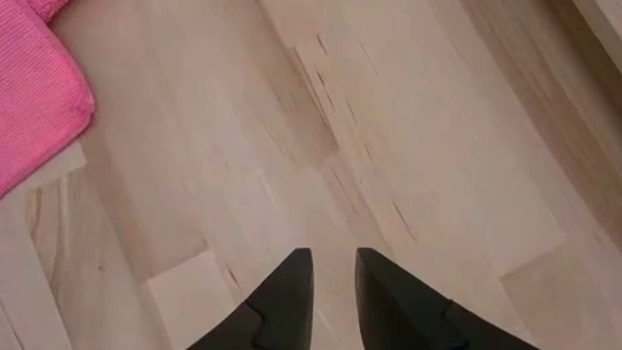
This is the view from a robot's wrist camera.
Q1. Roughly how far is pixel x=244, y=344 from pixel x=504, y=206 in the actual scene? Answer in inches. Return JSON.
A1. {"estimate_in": 8.8}

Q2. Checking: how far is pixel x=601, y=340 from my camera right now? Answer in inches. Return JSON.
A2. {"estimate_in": 9.1}

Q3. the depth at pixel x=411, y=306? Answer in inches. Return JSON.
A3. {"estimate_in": 2.9}

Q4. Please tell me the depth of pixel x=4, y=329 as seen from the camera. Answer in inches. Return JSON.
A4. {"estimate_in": 9.0}

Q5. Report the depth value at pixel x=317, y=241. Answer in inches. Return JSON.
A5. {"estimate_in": 9.5}

